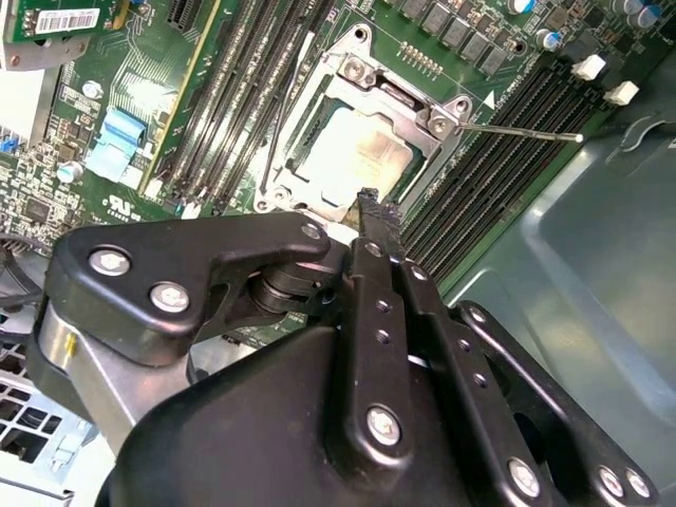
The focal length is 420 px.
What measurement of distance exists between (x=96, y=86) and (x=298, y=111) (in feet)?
0.303

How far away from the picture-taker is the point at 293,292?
11.2cm

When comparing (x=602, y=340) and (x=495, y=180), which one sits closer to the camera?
(x=602, y=340)

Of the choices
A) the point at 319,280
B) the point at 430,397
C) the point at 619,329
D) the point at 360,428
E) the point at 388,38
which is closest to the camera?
the point at 360,428

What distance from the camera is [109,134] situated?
0.197 m

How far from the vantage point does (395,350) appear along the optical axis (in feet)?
0.267

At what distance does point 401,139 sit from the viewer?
0.195 m

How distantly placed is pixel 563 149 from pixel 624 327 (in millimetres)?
96

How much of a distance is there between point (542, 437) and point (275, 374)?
68 mm

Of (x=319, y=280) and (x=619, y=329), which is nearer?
(x=319, y=280)

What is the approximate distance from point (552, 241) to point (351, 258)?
13.0cm

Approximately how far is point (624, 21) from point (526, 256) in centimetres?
10.8

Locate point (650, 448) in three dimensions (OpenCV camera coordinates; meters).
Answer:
(0.091, 0.057, 0.120)

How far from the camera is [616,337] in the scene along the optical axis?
0.147m

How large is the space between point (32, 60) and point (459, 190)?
18.2cm

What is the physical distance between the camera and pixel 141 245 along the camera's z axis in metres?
0.078

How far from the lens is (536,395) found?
0.101m

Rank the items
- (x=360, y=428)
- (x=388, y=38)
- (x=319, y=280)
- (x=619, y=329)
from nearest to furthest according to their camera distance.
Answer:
(x=360, y=428)
(x=319, y=280)
(x=619, y=329)
(x=388, y=38)

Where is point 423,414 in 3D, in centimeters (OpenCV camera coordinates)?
(1.6, 3.1, 7.9)

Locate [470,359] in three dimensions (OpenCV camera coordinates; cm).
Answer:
(2.9, 2.3, 9.0)

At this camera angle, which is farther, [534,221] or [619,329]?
[534,221]

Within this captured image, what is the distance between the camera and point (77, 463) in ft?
0.665

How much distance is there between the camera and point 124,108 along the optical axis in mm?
194
